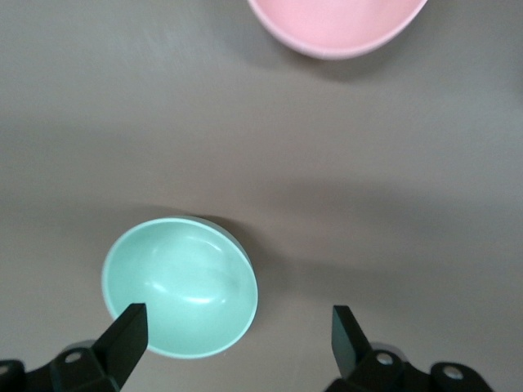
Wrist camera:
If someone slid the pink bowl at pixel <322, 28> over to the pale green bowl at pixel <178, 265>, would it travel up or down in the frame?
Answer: down
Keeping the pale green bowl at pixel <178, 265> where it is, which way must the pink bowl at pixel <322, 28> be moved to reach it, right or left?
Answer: left
